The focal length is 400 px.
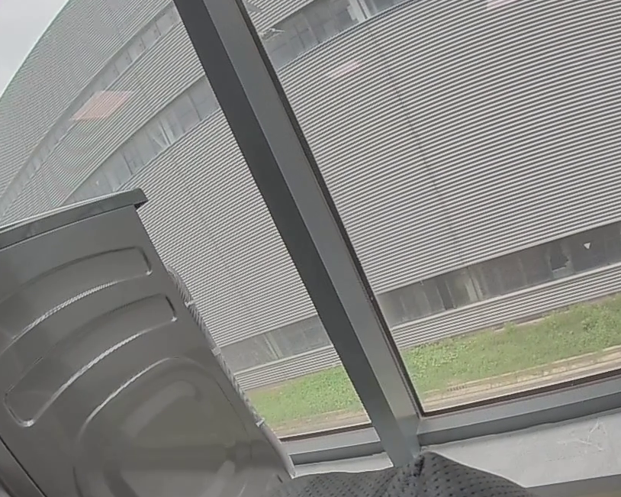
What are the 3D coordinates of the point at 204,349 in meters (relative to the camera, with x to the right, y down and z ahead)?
(-0.178, 0.162, 0.639)

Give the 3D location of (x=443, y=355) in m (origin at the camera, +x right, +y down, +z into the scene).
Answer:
(0.334, 0.263, 0.931)

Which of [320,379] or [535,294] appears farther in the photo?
[320,379]

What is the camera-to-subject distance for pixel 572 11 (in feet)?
2.106

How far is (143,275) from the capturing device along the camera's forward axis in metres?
0.596

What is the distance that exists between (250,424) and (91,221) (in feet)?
1.372

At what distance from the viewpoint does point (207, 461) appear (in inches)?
21.45

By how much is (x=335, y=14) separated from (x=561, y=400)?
1.019 m

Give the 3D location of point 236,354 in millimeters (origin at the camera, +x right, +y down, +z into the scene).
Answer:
(-228, 314, 1171)

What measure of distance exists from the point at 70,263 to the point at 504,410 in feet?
3.103

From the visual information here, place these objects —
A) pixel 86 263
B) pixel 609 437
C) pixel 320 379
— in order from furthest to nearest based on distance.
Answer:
pixel 320 379, pixel 609 437, pixel 86 263

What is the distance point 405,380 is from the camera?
37.90 inches

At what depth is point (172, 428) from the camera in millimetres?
523

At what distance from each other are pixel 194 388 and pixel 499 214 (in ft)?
2.276

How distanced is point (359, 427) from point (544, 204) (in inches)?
30.62

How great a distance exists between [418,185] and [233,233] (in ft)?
1.557

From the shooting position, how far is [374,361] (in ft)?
2.819

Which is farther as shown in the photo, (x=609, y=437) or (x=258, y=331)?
(x=258, y=331)

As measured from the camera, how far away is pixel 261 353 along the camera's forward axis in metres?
1.129

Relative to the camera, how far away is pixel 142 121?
3.390ft

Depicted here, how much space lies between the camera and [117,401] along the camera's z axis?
474 millimetres

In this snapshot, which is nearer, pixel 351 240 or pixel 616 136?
pixel 616 136

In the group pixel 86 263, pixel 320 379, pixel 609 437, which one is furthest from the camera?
pixel 320 379
